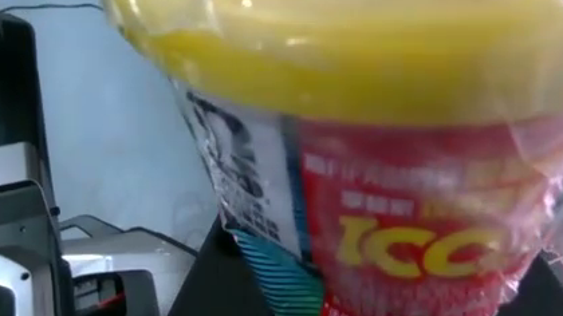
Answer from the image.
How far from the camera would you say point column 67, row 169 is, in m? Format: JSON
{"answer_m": 1.065}
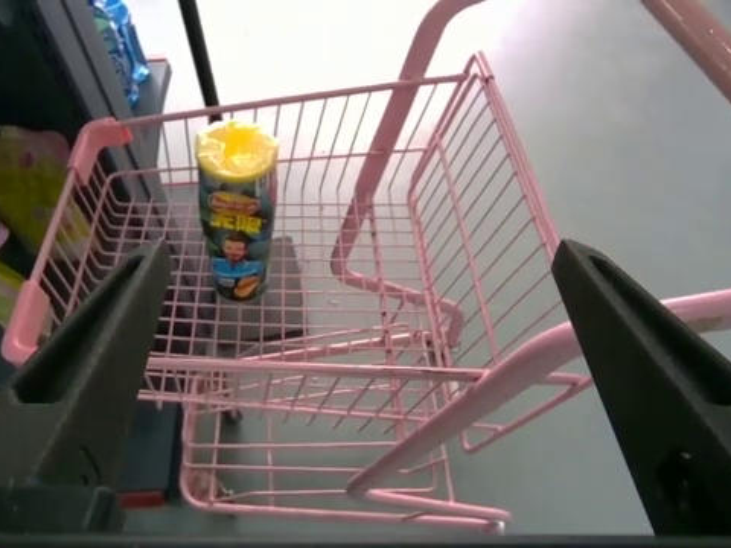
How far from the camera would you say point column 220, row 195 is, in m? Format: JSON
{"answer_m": 0.393}
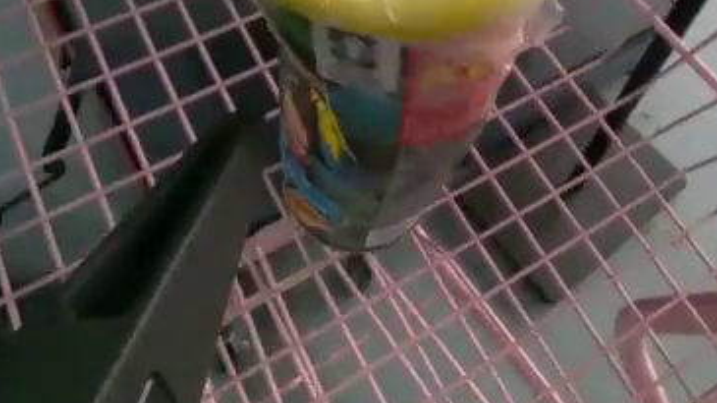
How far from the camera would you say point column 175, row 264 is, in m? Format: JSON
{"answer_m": 0.088}
